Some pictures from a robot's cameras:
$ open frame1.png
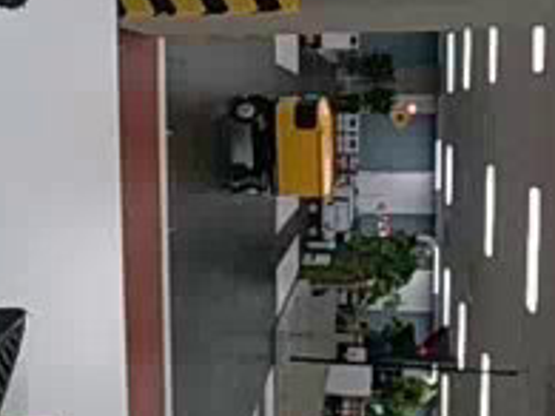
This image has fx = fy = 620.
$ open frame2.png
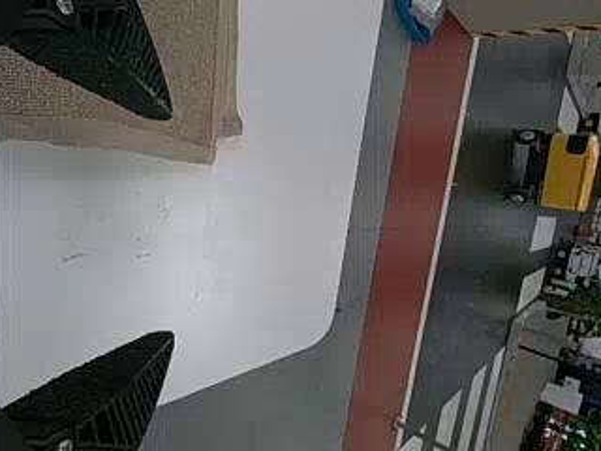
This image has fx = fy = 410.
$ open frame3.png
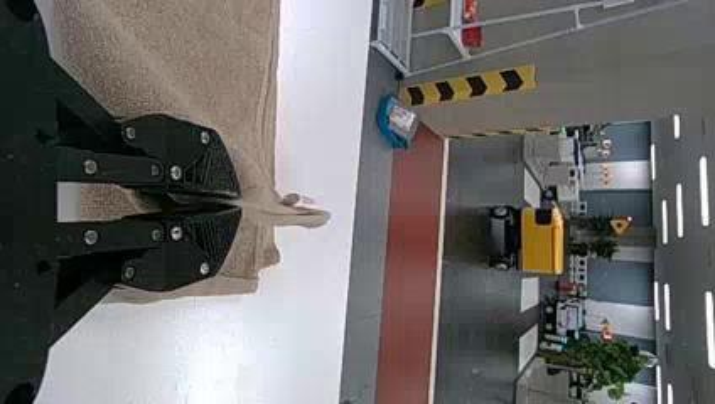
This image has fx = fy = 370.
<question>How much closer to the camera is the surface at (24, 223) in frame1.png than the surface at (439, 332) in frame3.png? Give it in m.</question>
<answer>2.43 m</answer>
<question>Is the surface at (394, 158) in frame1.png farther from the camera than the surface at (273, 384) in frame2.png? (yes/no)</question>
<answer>Yes</answer>
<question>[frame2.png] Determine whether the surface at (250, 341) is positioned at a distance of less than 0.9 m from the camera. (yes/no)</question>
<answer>Yes</answer>
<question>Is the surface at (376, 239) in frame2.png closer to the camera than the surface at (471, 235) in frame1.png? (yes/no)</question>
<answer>Yes</answer>
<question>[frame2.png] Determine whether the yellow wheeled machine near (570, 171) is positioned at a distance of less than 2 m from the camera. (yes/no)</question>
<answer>No</answer>
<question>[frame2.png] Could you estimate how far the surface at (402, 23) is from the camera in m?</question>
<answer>1.97 m</answer>
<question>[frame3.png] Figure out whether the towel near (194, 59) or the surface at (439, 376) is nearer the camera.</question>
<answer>The towel near (194, 59)</answer>
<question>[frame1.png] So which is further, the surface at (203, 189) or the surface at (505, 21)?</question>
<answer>The surface at (203, 189)</answer>
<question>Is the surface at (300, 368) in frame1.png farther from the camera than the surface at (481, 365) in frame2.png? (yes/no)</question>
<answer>Yes</answer>
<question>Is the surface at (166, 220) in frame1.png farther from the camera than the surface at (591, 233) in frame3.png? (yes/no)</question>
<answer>No</answer>
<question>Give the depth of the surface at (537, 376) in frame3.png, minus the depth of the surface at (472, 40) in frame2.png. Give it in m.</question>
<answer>3.83 m</answer>
